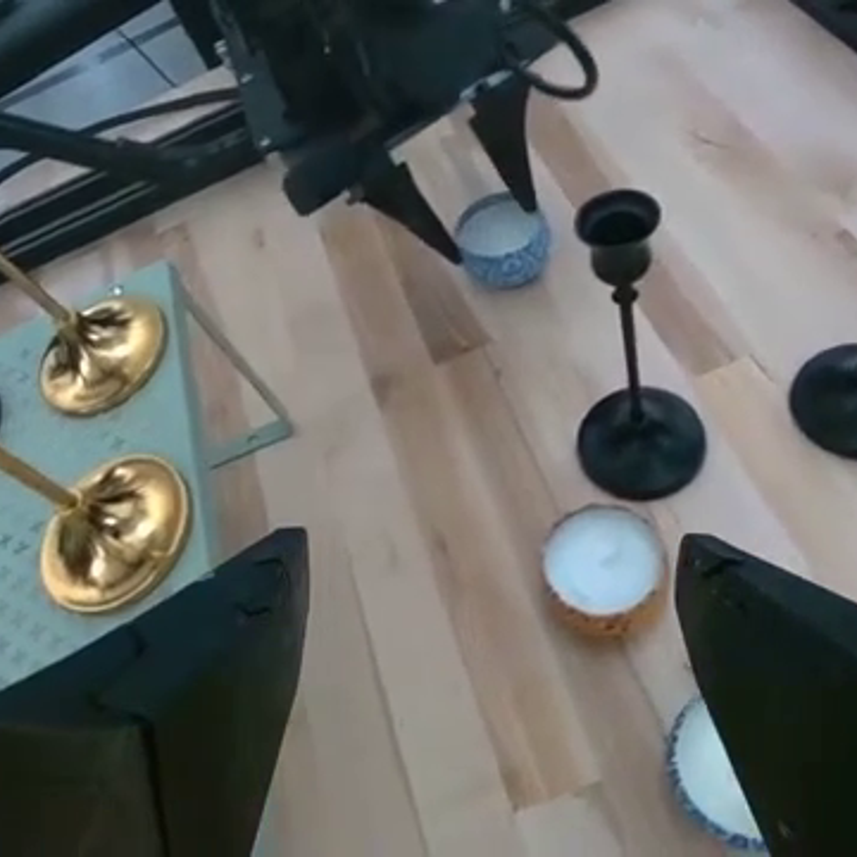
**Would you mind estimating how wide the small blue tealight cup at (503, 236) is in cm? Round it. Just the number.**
6

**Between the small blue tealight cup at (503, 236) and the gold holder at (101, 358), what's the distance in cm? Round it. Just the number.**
26

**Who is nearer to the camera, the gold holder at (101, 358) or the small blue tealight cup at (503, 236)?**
gold holder

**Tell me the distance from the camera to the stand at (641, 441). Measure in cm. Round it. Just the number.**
41

